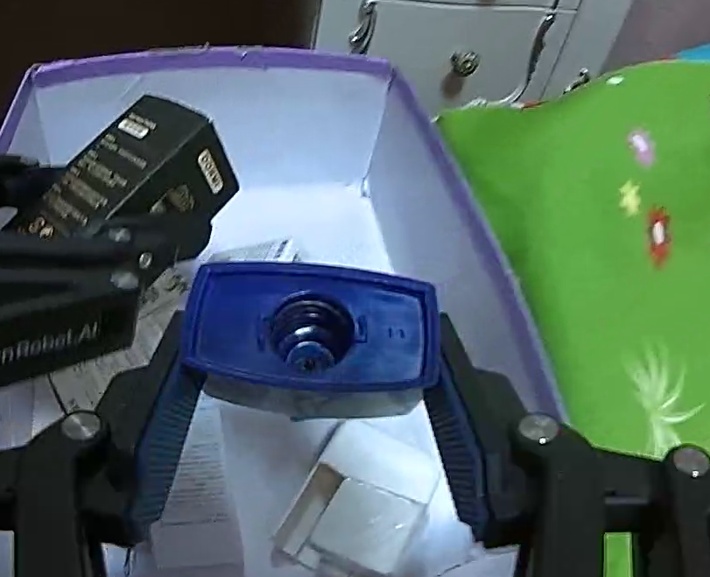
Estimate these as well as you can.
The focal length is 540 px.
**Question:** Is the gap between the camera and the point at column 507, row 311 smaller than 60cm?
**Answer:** yep

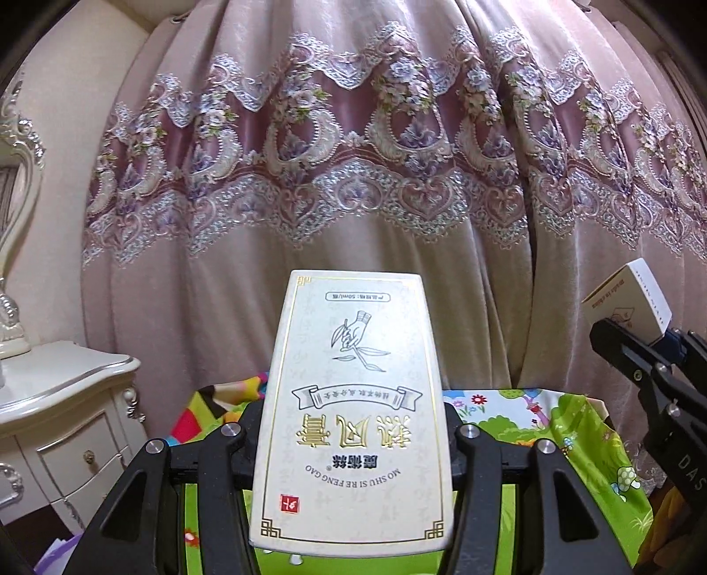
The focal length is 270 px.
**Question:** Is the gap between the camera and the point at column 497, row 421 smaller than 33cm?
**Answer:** nope

